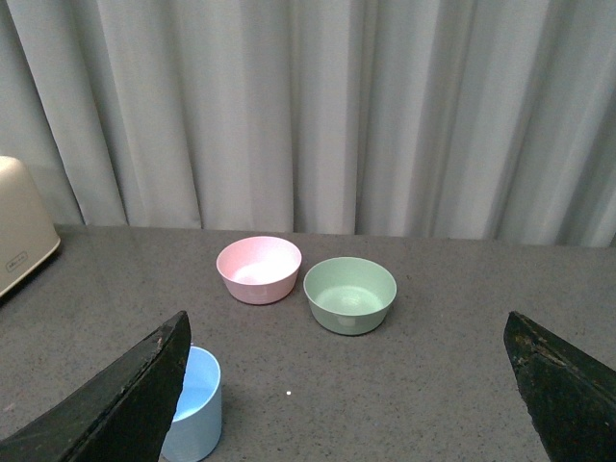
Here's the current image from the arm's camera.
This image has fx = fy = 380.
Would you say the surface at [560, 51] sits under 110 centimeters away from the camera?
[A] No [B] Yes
B
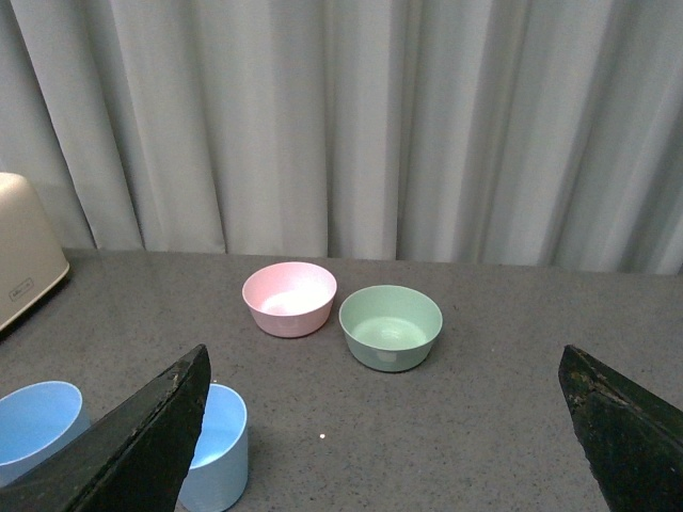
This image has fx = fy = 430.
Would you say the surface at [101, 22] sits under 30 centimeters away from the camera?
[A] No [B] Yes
A
